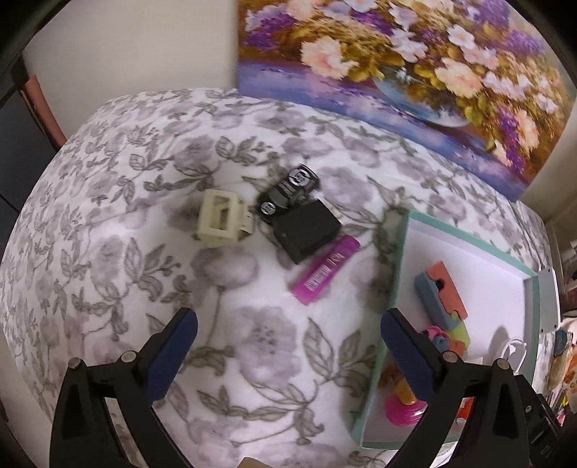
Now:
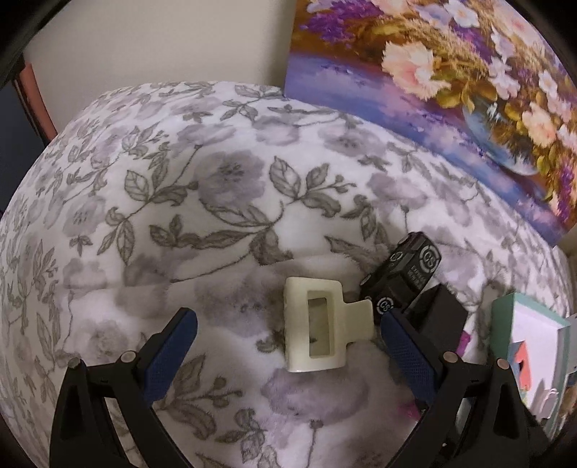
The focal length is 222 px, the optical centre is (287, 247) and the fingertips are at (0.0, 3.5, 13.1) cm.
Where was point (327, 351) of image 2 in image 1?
[222, 228]
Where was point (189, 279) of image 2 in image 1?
[160, 203]
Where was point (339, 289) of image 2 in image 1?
[235, 197]
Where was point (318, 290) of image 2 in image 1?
[222, 196]
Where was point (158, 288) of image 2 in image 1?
[144, 209]
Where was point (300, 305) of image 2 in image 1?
[208, 203]
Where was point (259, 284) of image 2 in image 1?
[196, 200]
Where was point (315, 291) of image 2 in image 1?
[220, 197]
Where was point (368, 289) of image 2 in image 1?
[258, 200]
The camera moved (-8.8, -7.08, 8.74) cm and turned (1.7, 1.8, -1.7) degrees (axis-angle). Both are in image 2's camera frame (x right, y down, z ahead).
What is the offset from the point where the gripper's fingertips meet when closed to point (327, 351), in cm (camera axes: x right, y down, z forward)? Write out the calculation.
Same point in image 1: (222, 228)
Lens distortion: too large to triangulate
Depth ≈ 11.2 cm
Right of the camera ≈ 2.2 cm
Down from the camera ≈ 5.8 cm
From the fingertips = (right, down, depth) - fingertips = (2.2, 5.8, 11.2) - (0.0, 3.5, 13.1) = (2.2, 2.3, -1.9) cm
Between the fingers? maybe
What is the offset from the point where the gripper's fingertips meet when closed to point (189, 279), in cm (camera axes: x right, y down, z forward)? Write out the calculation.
Same point in image 1: (160, 203)
Lens distortion: too large to triangulate
Depth ≈ 13.2 cm
Right of the camera ≈ -6.4 cm
Down from the camera ≈ 2.1 cm
From the fingertips = (right, down, depth) - fingertips = (-6.4, 2.1, 13.2) - (0.0, 3.5, 13.1) = (-6.4, -1.4, 0.1) cm
Between the fingers? no
